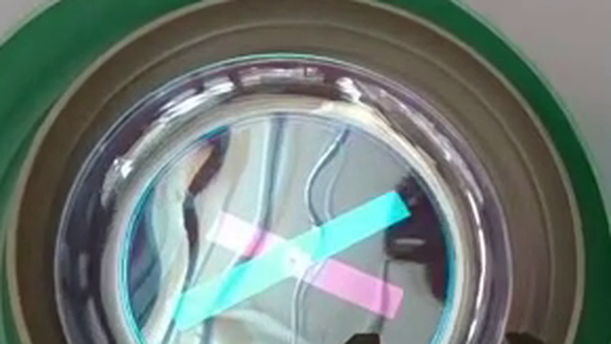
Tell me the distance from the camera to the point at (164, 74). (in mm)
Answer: 258 millimetres
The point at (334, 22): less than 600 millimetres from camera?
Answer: yes
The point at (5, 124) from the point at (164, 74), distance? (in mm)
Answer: 58 millimetres
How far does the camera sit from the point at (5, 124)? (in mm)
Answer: 252 millimetres
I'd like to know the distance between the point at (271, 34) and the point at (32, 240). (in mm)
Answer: 113 millimetres
